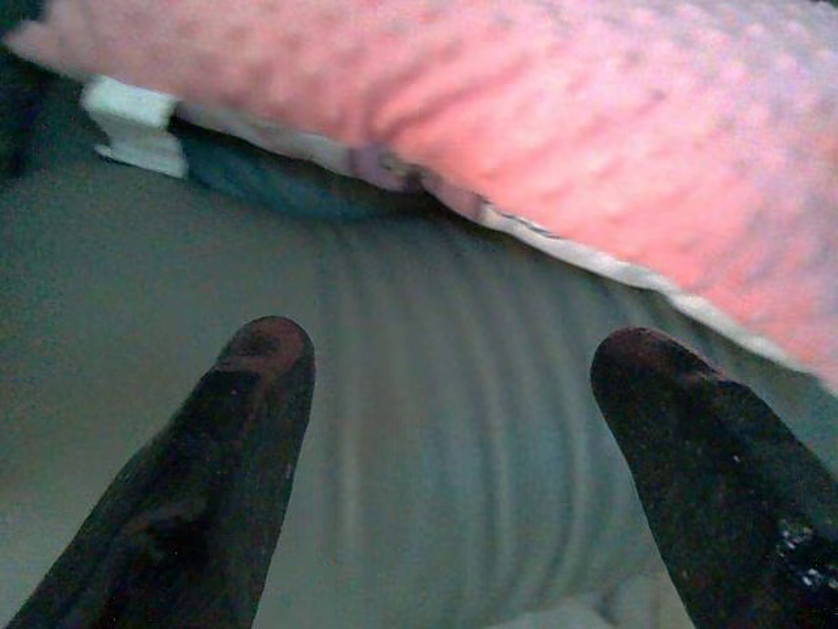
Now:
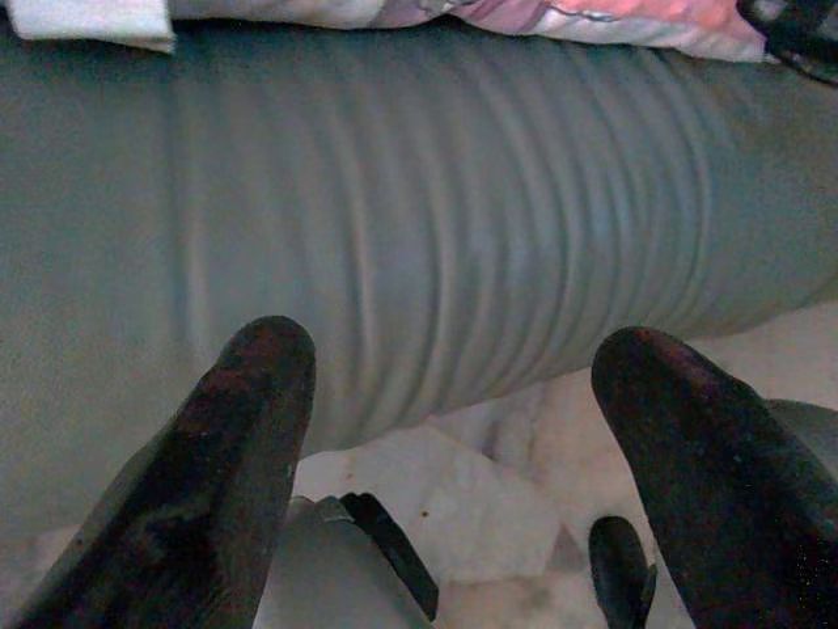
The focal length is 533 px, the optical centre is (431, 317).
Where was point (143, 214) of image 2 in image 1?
hidden
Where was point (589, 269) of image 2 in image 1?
hidden
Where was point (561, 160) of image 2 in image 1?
hidden
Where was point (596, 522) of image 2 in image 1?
out of view
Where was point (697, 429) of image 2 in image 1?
on the gripper
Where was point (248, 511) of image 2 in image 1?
on the gripper
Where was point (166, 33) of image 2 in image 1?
moved
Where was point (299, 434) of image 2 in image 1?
on the gripper
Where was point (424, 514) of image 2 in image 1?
out of view
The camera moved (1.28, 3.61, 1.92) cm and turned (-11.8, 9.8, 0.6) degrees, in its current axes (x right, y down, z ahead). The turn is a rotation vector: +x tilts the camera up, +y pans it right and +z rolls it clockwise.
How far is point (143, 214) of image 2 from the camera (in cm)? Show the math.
Match in image 1: hidden, so can't triangulate
Depth by eye ≈ 17.6 cm
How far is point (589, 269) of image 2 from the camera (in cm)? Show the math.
Match in image 1: hidden, so can't triangulate
Depth by eye ≈ 25.4 cm
